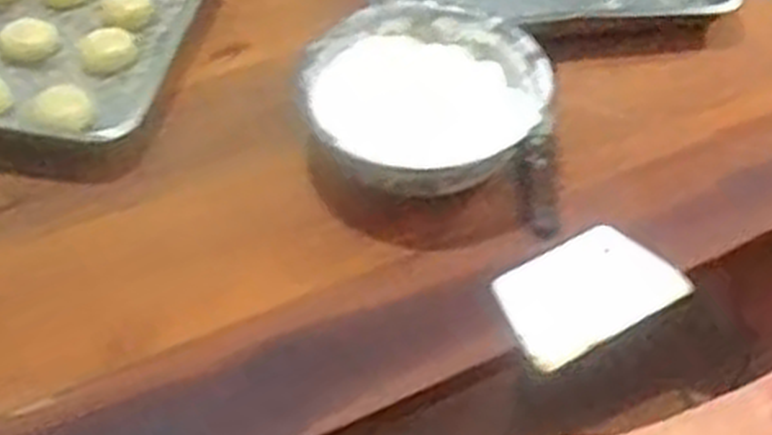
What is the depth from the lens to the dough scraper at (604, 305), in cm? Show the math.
Edges: (526, 357), (680, 270)
Real span parallel to the image plane ≈ 14.7 cm
Span in the image = √((680 − 526)² + (357 − 270)²) = 177 px
Focal length ≈ 1070 px
Distance = focal length × real span / span in the image = 1070 × 14.7 / 177 = 88.9 cm
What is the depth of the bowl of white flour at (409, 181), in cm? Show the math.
Edges: (298, 97), (555, 97)
Real span parallel to the image plane ≈ 23.8 cm
Span in the image = 555 − 298 = 257 px
Distance = focal length × real span / span in the image = 1070 × 23.8 / 257 = 99.1 cm
